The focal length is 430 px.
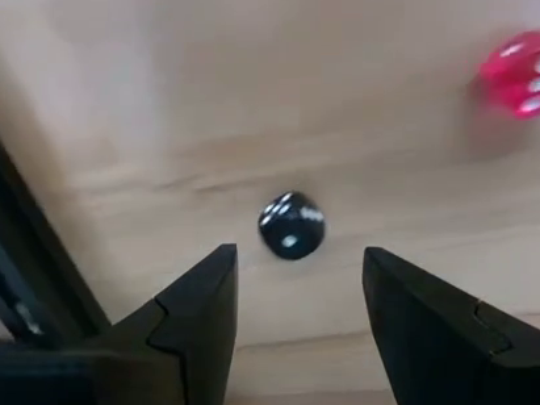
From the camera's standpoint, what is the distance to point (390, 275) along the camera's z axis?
0.088 metres

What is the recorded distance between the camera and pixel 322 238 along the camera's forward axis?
128mm

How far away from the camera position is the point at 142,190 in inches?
5.09

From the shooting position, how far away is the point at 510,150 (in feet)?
0.357

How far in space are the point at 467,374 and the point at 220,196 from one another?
8.3 cm

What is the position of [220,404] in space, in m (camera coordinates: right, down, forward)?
(-0.010, 0.042, 0.088)

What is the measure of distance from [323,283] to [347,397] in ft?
0.190

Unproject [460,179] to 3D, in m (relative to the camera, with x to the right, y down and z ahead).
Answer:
(0.051, -0.006, 0.115)

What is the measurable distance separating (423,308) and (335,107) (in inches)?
2.20

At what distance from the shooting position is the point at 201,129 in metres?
0.117

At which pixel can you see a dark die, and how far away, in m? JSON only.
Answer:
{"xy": [293, 225], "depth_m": 0.124}

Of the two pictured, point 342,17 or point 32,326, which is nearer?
point 342,17

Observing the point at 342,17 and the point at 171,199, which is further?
the point at 171,199

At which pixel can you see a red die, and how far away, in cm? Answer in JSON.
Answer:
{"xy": [527, 71], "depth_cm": 8.7}

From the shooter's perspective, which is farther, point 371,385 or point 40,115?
point 371,385

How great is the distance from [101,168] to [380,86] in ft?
0.274

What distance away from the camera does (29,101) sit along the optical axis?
0.119 metres

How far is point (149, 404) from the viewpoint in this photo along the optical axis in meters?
0.049

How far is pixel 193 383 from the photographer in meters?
0.068
